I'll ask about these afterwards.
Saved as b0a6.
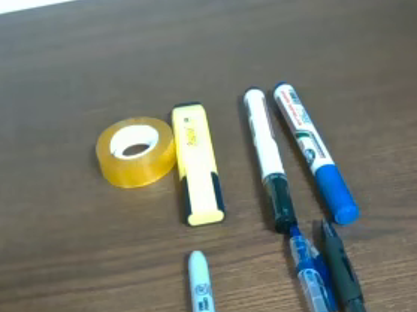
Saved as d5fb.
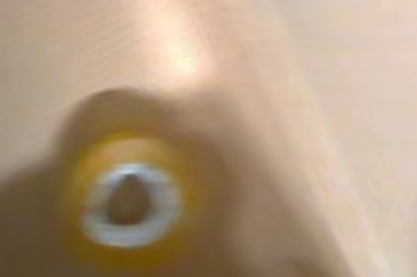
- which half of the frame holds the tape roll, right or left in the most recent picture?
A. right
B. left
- B.
